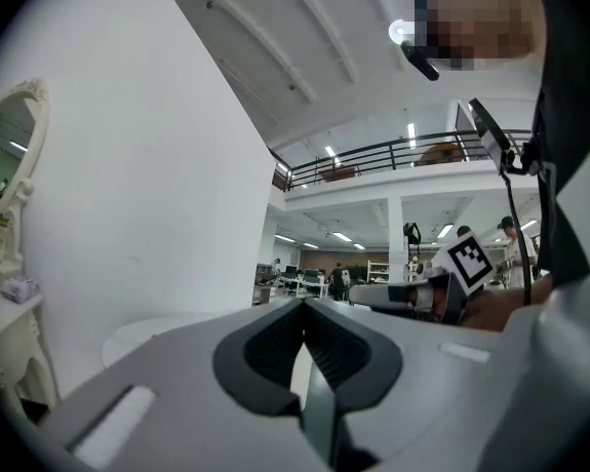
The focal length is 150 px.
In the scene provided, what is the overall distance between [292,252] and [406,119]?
6639 mm

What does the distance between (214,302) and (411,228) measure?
272.0 centimetres

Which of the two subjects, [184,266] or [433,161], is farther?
[433,161]

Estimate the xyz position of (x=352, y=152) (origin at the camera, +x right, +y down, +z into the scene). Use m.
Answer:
(1.296, -1.900, 3.102)

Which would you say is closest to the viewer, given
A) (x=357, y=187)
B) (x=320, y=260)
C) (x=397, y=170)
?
(x=397, y=170)

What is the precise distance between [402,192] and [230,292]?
270.6cm

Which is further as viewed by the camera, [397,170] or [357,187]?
[357,187]

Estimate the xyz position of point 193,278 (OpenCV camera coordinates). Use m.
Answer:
(-0.592, 0.253, 0.812)

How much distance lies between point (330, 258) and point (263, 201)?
5.666 meters

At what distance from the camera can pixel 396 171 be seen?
2.178 m

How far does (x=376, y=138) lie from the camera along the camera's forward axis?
4.841 meters

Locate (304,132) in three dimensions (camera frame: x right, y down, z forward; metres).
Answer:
(0.257, -3.162, 4.183)

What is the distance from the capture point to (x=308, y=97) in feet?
12.505

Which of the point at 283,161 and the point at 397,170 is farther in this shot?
the point at 283,161

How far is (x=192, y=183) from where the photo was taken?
80.5 centimetres

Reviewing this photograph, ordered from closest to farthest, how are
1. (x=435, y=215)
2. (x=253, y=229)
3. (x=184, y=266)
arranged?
(x=184, y=266)
(x=253, y=229)
(x=435, y=215)

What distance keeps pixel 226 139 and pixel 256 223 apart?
0.671 metres

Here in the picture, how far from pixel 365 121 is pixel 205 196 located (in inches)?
234.30

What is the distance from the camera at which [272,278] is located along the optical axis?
4.570 metres

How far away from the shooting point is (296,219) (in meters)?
4.552

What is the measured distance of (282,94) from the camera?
3864mm

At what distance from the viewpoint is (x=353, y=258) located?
6.030 m

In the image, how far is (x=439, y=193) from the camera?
179.3 centimetres
